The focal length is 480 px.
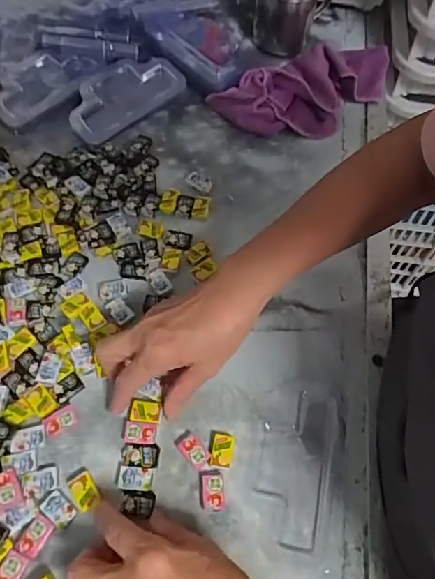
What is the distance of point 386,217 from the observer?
40.5 cm

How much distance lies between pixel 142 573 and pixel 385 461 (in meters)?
0.195

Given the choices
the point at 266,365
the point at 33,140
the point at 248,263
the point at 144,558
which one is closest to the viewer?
the point at 144,558

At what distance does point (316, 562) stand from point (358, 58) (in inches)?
22.96

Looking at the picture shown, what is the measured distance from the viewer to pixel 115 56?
590mm

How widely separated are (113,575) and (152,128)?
0.461 meters

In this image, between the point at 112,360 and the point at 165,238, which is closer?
the point at 112,360

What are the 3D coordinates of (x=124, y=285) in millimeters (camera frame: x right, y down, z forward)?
(-89, -4, 472)

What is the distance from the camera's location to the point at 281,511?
392 millimetres

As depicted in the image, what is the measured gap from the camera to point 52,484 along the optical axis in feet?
1.299

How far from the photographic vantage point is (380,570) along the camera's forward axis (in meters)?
0.370

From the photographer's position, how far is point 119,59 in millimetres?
590

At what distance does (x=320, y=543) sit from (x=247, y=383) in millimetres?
137

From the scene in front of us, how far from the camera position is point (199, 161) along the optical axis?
0.555 metres

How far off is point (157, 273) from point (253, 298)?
135 mm

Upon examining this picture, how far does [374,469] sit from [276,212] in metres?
0.271

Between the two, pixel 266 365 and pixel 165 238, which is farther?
pixel 165 238

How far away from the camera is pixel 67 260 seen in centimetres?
48.7

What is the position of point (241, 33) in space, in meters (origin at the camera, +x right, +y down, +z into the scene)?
(0.034, -0.366, 0.665)

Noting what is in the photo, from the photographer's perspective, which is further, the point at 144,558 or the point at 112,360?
the point at 112,360

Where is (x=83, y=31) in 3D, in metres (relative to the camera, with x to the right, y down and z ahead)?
(-0.168, -0.325, 0.597)

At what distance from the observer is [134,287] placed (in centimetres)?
47.6

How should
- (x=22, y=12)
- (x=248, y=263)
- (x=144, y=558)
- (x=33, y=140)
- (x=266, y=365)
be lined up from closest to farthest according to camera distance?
(x=144, y=558)
(x=248, y=263)
(x=266, y=365)
(x=33, y=140)
(x=22, y=12)
